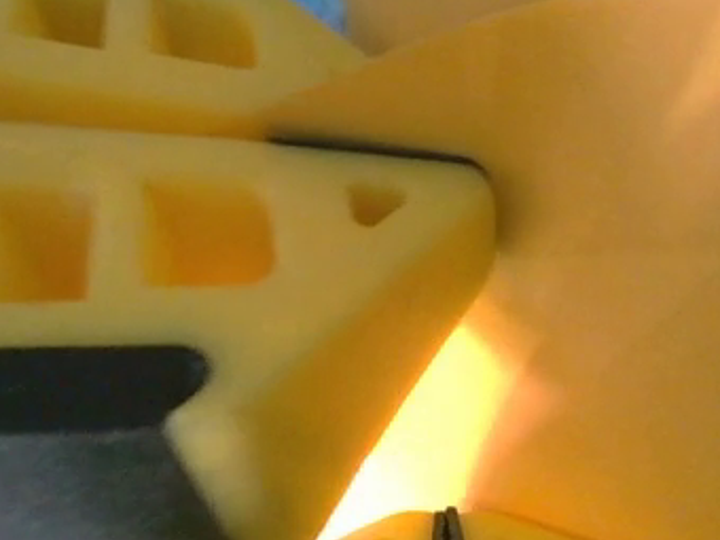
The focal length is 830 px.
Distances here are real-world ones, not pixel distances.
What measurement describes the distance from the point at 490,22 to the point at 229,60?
0.092ft

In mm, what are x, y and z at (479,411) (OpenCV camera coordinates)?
(14, 16, 94)

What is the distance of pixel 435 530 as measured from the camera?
0.272 ft

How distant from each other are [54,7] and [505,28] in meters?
0.041

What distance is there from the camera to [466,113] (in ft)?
0.238

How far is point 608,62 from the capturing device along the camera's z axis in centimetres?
6.5

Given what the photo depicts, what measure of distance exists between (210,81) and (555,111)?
0.030m

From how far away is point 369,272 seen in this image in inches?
2.47

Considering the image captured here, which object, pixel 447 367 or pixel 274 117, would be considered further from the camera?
pixel 447 367

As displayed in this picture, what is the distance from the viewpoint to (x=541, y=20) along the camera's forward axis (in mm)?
66

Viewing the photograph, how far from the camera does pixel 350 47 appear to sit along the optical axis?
0.082 meters

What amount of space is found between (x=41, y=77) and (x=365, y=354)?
3.3 cm

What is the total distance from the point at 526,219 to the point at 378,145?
0.016 meters

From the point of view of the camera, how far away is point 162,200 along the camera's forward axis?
6.4cm

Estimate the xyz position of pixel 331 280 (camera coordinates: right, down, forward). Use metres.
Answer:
(-0.002, 0.001, 0.061)

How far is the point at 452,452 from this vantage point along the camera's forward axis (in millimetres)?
101

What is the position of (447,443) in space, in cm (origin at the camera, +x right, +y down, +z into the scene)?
(1.1, 2.1, 10.0)

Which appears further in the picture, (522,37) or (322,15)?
(322,15)

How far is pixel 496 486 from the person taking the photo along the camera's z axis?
0.095 meters

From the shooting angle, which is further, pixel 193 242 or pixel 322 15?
pixel 322 15
